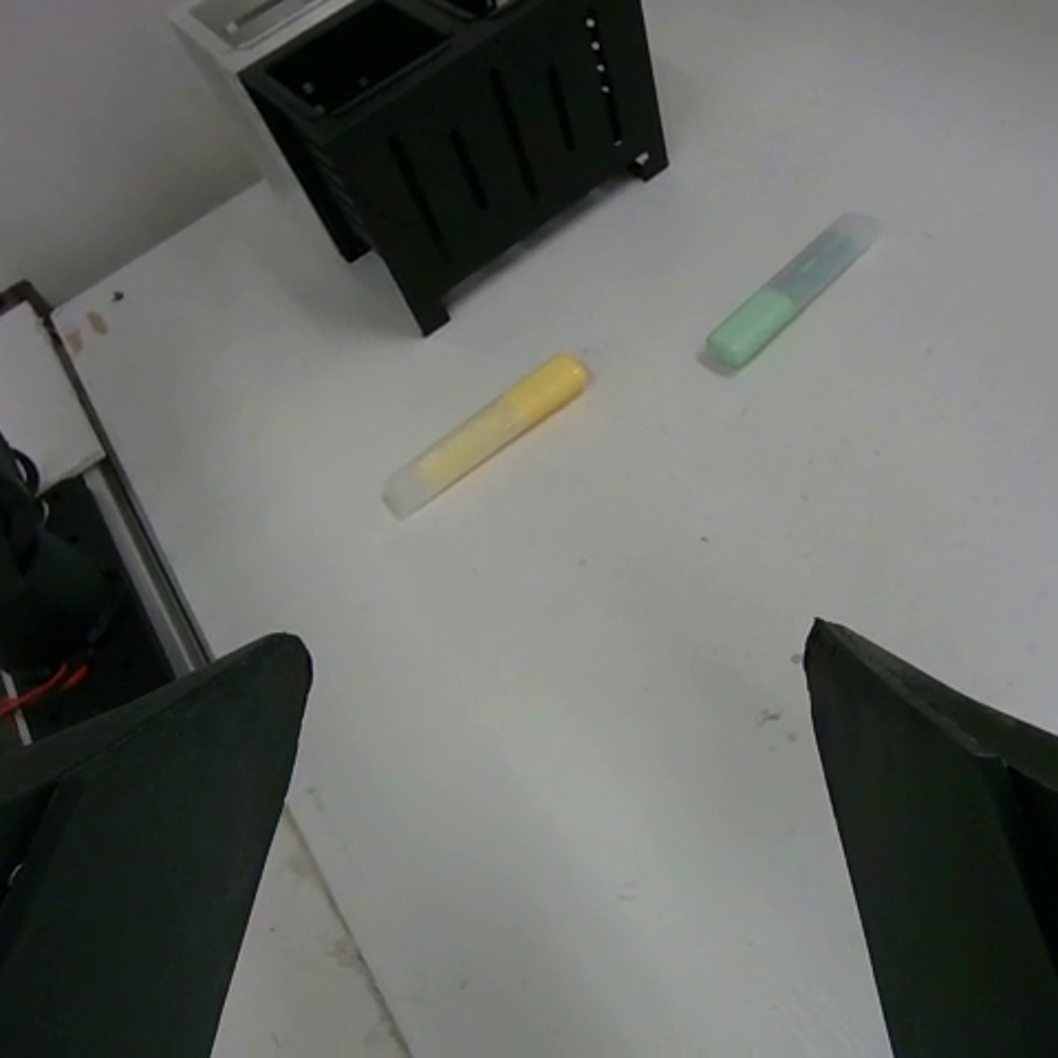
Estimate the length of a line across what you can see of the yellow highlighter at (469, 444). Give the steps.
Physical size ~ 12.2 cm
Opposite edges: (386, 504), (582, 365)
Apparent size = sqrt((582 - 386)**2 + (504 - 365)**2) = 240 px
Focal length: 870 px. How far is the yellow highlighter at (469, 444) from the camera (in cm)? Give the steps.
Distance = focal length * physical size / apparent size = 870 * 12.2 / 240 = 44.2 cm
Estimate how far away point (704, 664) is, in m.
0.362
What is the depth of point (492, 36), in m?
0.414
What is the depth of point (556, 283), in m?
0.504
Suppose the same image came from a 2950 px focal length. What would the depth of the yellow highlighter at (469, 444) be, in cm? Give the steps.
Distance = focal length * physical size / apparent size = 2950 * 12.2 / 240 = 150.0 cm
